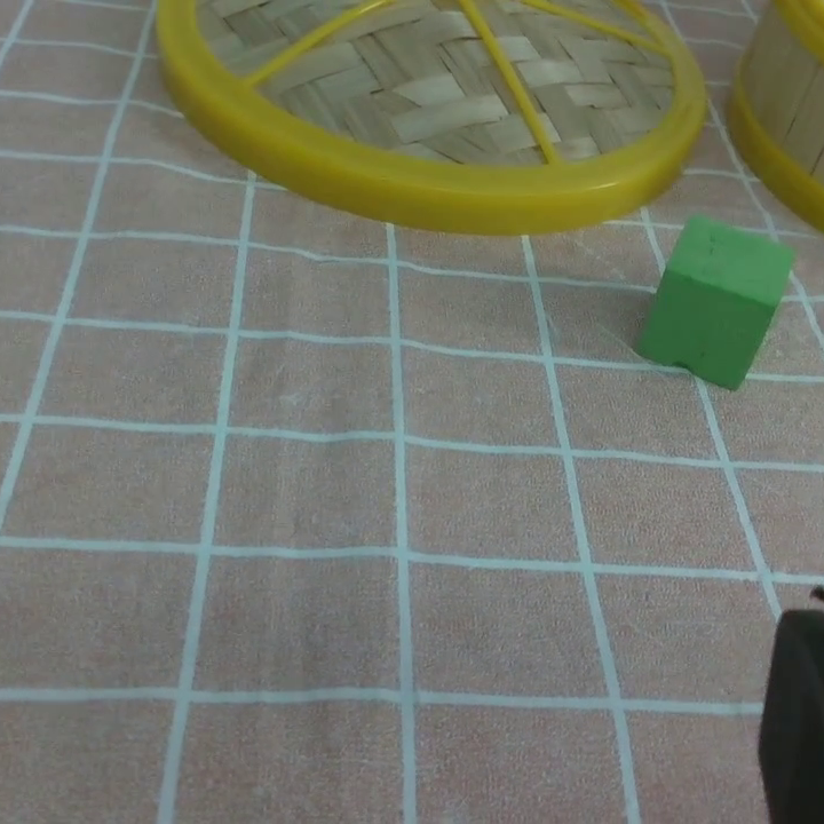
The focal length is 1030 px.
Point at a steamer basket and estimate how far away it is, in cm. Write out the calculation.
Location: (451, 116)
Edge pixels: (188, 117), (703, 117)
Size in the image = 703 - 188 = 515 px
True size ~ 20.0 cm
Depth = focal length * true size / size in the image = 1030 * 20.0 / 515 = 40.0 cm
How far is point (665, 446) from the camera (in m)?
0.299
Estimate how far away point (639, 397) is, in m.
0.313
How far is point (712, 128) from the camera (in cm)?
44.0
